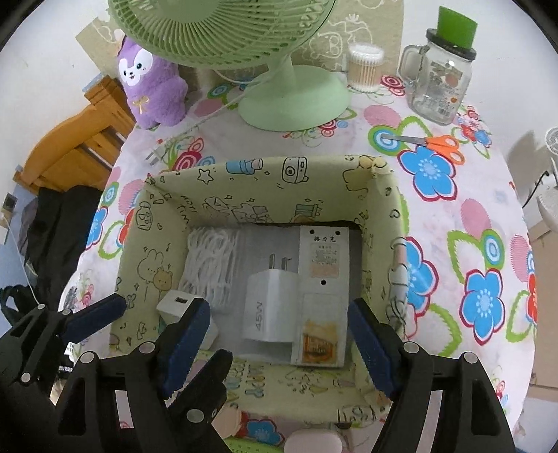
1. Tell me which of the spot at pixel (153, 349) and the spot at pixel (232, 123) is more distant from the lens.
The spot at pixel (232, 123).
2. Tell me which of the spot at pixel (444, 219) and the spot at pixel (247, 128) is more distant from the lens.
The spot at pixel (247, 128).
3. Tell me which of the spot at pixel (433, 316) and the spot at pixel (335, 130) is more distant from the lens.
The spot at pixel (335, 130).
